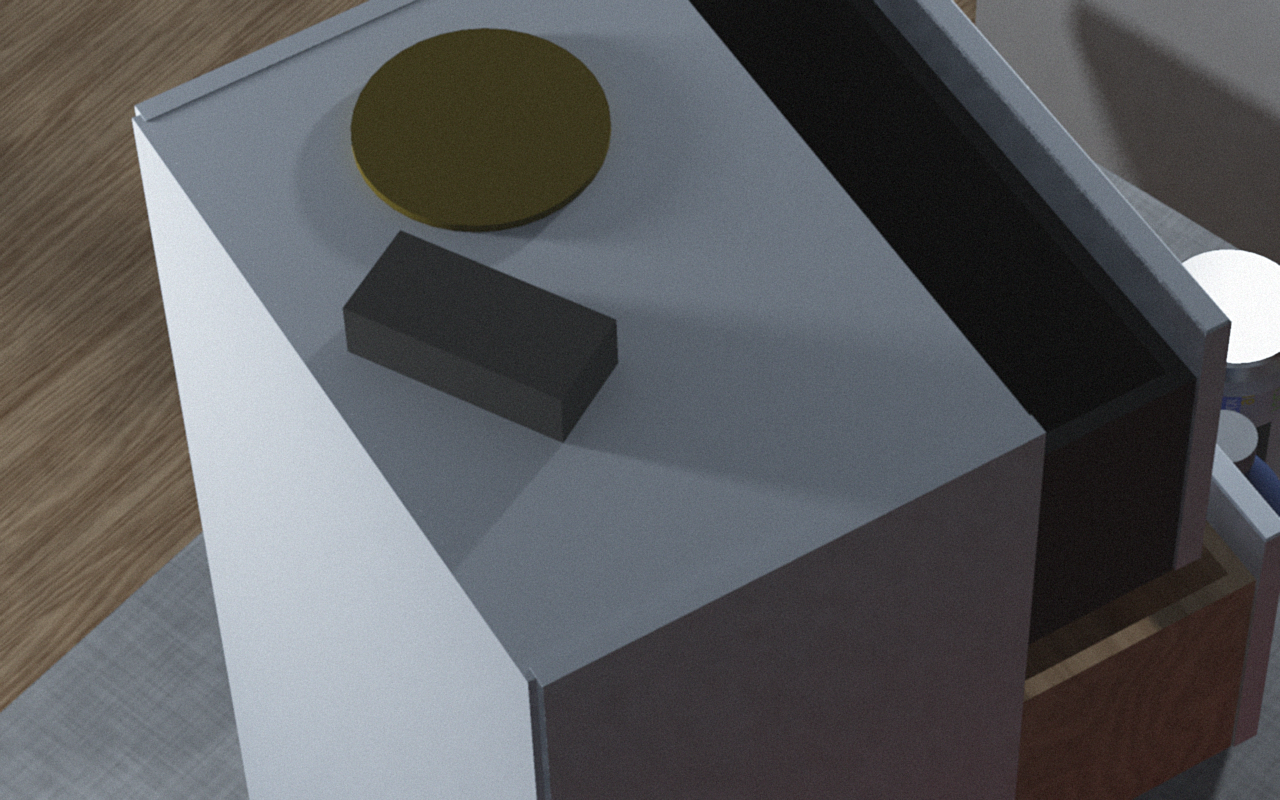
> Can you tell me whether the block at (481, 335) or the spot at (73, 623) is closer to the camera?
block at (481, 335)
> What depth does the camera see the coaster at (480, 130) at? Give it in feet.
5.5
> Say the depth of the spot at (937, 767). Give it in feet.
5.7
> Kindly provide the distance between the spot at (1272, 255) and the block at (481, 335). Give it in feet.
3.5
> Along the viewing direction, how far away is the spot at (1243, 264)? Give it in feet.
6.9
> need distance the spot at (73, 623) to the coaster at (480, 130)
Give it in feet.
4.8
